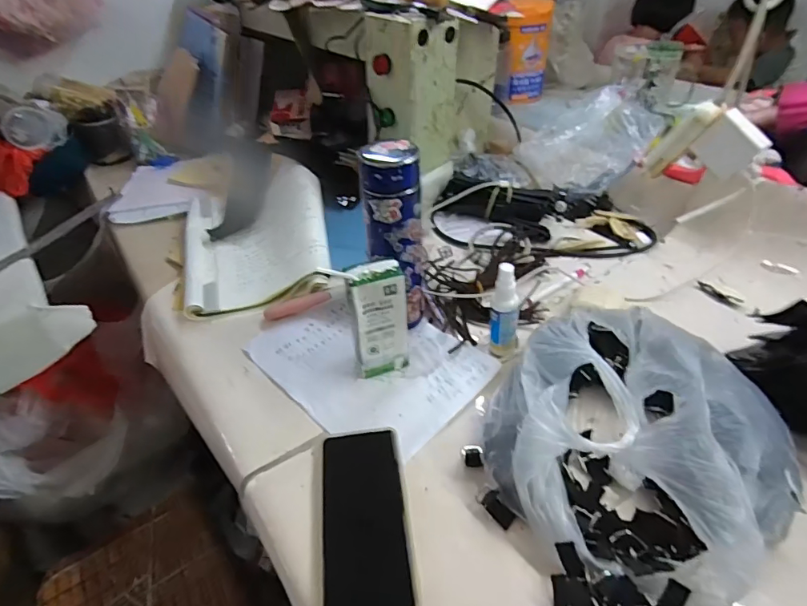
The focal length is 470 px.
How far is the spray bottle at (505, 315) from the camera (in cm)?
52.5
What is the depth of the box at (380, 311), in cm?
51.1
